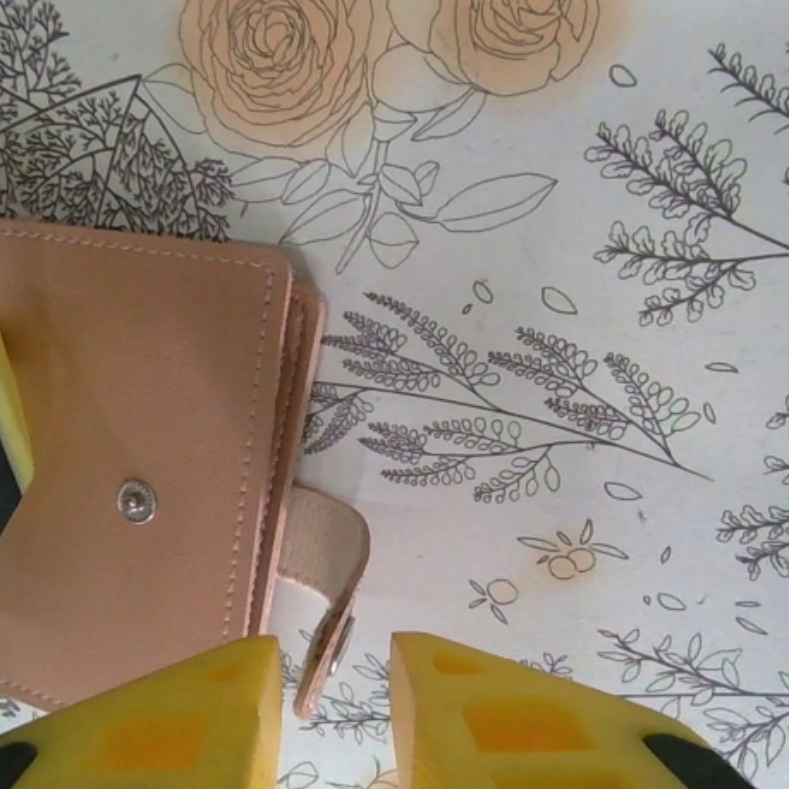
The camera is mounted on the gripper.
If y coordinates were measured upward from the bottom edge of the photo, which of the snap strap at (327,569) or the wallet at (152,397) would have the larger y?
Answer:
the wallet
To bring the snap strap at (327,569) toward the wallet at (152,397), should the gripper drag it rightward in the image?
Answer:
no
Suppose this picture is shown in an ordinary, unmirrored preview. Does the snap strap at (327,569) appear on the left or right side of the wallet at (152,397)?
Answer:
right
